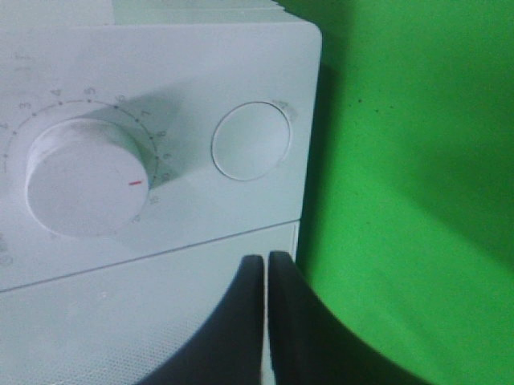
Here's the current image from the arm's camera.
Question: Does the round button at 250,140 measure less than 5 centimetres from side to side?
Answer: Yes.

